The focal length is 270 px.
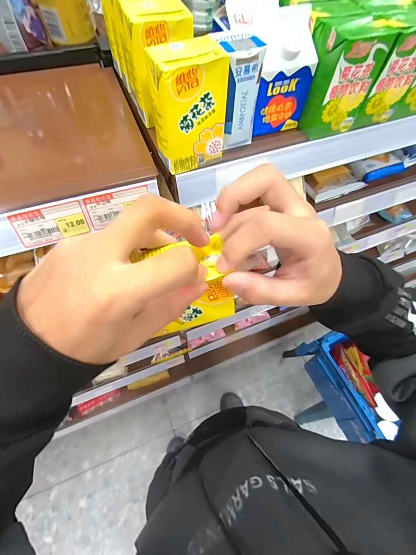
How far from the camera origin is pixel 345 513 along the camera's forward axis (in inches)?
8.74

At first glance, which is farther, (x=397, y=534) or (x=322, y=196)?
(x=322, y=196)

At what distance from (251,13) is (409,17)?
16.4 cm

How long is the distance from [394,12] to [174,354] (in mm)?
992

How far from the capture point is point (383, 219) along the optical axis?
74.3 cm

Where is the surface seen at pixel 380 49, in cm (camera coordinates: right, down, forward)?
(17.2, -22.8, 27.3)

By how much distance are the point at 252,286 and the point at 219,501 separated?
0.226 meters

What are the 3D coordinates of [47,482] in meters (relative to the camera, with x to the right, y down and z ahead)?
(-0.725, 0.926, 1.235)

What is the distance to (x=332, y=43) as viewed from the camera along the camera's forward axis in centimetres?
27.1

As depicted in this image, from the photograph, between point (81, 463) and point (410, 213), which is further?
point (81, 463)

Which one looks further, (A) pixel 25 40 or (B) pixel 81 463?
(B) pixel 81 463

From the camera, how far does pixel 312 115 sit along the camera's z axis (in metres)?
0.328

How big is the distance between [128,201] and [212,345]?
0.902 metres

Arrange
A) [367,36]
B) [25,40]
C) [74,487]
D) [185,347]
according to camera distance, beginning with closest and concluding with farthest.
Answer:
[367,36] → [25,40] → [185,347] → [74,487]

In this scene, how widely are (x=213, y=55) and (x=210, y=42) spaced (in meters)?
0.021

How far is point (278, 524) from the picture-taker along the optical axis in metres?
0.201

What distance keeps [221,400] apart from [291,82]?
1.436 meters

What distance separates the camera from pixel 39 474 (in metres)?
1.224

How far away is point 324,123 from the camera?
0.331 metres

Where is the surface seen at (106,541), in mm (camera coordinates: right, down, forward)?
(-418, 1093, 1128)

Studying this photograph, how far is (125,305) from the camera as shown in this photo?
131 millimetres

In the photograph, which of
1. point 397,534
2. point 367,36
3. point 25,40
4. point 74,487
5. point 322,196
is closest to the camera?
point 397,534

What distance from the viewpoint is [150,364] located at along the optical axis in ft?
3.362
